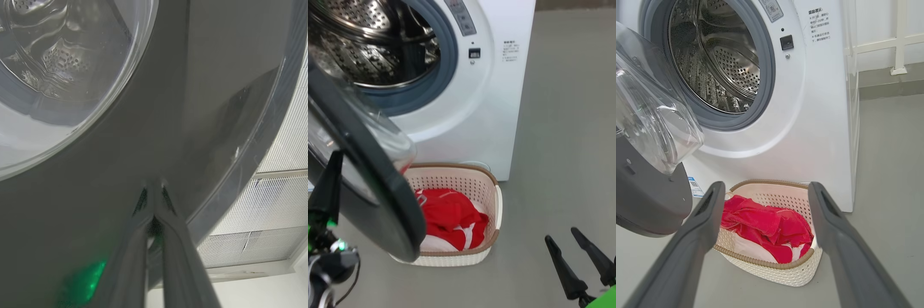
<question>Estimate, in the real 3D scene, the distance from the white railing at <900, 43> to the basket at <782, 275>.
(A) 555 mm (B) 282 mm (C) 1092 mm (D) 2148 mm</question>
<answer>(C) 1092 mm</answer>
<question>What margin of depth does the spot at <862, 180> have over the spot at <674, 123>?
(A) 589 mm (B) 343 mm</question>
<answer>(B) 343 mm</answer>
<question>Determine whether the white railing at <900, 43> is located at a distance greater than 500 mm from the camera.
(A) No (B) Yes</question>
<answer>(B) Yes</answer>
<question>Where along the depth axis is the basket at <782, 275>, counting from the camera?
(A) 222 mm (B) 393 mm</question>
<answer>(B) 393 mm</answer>
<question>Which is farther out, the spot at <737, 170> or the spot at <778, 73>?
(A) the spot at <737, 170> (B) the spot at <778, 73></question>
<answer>(A) the spot at <737, 170></answer>
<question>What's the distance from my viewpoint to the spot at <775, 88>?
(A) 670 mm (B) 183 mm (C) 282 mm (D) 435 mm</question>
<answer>(D) 435 mm</answer>
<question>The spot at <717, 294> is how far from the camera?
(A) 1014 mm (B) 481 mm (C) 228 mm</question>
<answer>(B) 481 mm</answer>
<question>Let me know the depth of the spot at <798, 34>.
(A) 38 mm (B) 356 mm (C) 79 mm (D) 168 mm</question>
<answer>(B) 356 mm</answer>
